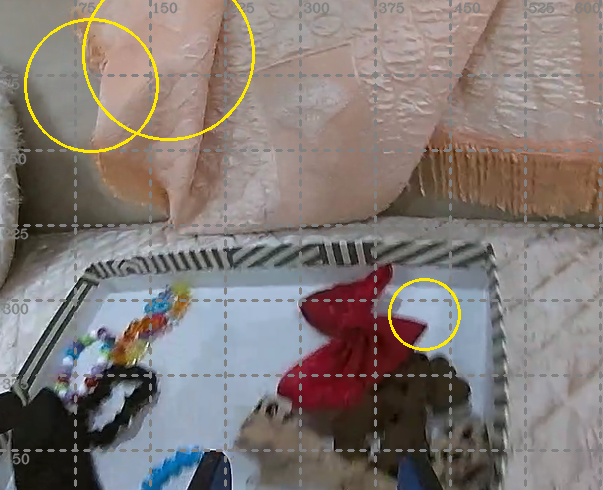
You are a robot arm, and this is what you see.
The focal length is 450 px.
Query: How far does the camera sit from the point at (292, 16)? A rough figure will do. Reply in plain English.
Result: It's about 299 mm away.
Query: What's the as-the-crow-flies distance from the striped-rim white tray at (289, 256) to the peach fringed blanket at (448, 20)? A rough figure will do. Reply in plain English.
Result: Somewhere around 189 mm.
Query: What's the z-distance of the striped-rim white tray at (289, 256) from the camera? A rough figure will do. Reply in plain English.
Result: It's roughly 304 mm from the lens.
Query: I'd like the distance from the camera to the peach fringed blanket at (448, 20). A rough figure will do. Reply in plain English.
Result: The depth is 237 mm.
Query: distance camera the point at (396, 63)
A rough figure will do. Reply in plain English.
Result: The depth is 265 mm.
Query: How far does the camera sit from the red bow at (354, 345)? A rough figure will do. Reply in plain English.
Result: Somewhere near 232 mm.
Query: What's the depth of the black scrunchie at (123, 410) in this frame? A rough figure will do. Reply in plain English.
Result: I'd estimate 253 mm.
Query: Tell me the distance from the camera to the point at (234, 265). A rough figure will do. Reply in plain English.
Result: I'd estimate 323 mm.
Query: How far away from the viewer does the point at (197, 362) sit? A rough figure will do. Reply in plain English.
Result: Roughly 285 mm from the viewpoint.
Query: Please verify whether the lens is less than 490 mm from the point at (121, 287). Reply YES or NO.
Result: YES
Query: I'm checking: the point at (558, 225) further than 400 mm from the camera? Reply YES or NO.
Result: NO
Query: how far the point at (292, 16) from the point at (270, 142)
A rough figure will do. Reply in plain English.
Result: It comes to 105 mm.
